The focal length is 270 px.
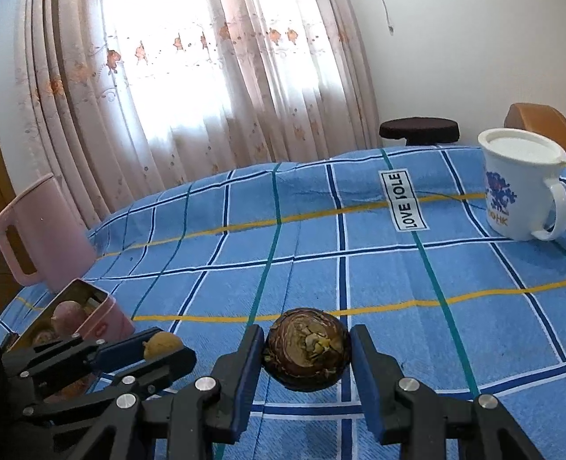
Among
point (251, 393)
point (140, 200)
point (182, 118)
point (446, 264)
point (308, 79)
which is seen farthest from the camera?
point (308, 79)

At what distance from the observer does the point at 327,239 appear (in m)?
0.291

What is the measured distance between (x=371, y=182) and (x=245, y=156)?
123.5 cm

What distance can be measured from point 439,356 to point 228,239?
0.927 ft

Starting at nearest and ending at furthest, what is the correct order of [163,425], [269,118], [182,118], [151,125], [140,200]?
[163,425] → [140,200] → [151,125] → [182,118] → [269,118]

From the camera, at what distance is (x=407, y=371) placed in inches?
5.20

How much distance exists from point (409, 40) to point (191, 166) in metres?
2.036

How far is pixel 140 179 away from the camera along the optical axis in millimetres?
1062

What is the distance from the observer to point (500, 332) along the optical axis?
0.128m

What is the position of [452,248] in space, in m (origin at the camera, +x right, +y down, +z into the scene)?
(0.160, 0.014, 0.222)

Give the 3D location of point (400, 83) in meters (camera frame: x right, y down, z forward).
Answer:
(0.993, -1.331, 1.990)

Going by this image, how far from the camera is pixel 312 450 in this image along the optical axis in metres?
0.108

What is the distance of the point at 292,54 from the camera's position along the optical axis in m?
1.546

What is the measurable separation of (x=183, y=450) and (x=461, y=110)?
2.508 meters

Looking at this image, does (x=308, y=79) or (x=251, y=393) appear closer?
(x=251, y=393)

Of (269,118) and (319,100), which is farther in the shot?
(319,100)

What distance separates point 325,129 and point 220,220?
69.24 inches

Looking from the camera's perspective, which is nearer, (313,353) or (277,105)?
(313,353)

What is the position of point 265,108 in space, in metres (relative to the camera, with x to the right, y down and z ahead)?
(-0.109, -0.699, 1.446)

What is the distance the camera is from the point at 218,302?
0.246 meters

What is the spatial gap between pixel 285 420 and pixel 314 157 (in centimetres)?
178.1

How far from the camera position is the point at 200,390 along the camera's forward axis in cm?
7.1

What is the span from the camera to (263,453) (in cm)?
11.3
